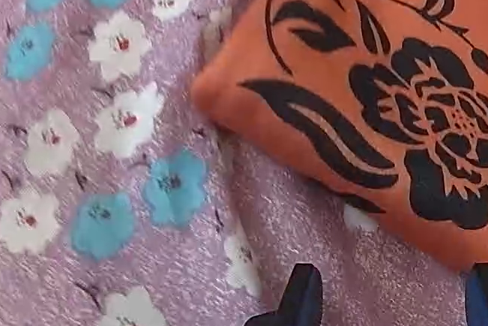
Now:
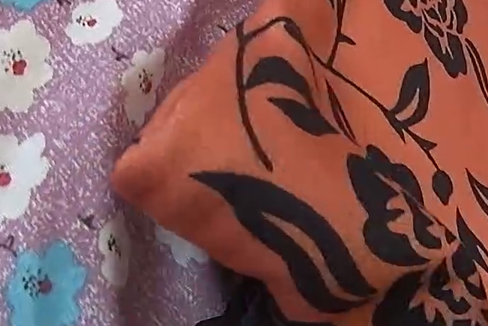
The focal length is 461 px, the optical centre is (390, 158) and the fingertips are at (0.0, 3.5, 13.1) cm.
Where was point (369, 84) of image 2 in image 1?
out of view
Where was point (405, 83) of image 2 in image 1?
out of view
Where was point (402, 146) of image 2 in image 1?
[438, 33]
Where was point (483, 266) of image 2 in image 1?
out of view
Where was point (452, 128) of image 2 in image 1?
[481, 15]
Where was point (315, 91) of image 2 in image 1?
[338, 13]
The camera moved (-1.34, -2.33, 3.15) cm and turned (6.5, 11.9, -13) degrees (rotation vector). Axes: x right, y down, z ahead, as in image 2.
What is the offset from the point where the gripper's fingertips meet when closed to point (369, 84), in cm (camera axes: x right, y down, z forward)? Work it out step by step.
In image 1: out of view, so can't triangulate
Depth ≈ 14.2 cm
Right of the camera = (x - centre x) * depth / focal length = (369 - 390) * 14.2 / 461 = -0.6 cm
Down from the camera = (y - centre y) * depth / focal length = (84 - 158) * 14.2 / 461 = -2.3 cm
Offset = (right, down, depth) - fingertips = (-0.6, -2.3, 14.2) - (0.0, 3.5, 13.1) = (-0.6, -5.8, 1.1) cm
If I closed now, would that point be between the fingertips? no
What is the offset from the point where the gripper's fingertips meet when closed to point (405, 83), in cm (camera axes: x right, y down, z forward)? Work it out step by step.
In image 1: out of view, so can't triangulate
Depth ≈ 15.6 cm
Right of the camera = (x - centre x) * depth / focal length = (405 - 390) * 15.6 / 461 = 0.5 cm
Down from the camera = (y - centre y) * depth / focal length = (83 - 158) * 15.6 / 461 = -2.5 cm
Offset = (right, down, depth) - fingertips = (0.5, -2.5, 15.6) - (0.0, 3.5, 13.1) = (0.5, -6.0, 2.5) cm
If I closed now, would that point be between the fingertips? no
